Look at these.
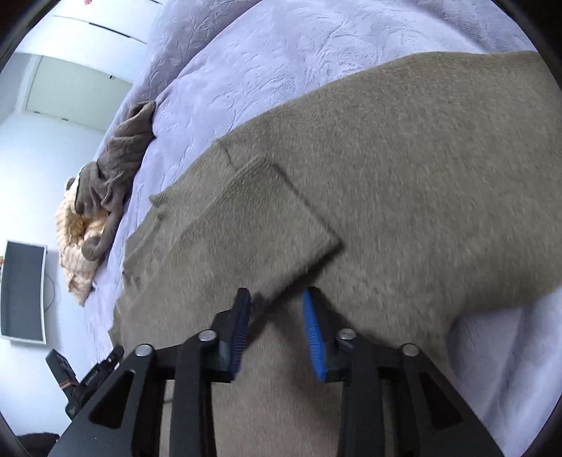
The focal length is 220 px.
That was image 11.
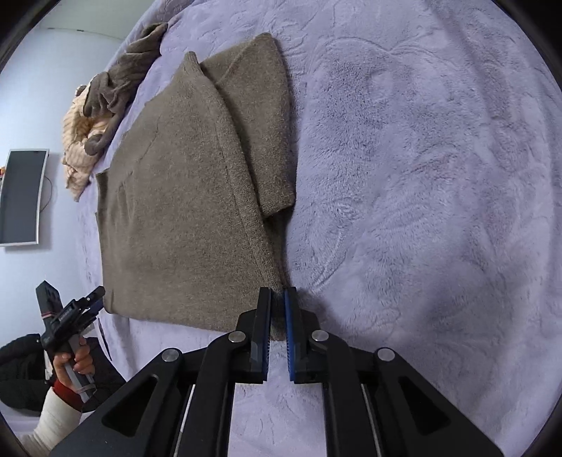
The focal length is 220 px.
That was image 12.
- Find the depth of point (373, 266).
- 10.4 cm.
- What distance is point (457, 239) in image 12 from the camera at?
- 7.9 cm.
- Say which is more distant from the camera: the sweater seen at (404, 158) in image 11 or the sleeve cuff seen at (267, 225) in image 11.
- The sleeve cuff.
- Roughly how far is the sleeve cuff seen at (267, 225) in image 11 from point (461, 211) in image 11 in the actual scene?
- 10.7 cm.
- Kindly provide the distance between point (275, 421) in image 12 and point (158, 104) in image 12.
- 35.2 cm.
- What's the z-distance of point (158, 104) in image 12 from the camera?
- 20.2 cm.
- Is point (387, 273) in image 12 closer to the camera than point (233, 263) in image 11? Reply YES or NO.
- YES.
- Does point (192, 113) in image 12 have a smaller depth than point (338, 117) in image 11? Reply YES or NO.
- NO.
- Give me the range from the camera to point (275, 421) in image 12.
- 12.6 cm.
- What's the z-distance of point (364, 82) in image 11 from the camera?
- 10.2 cm.
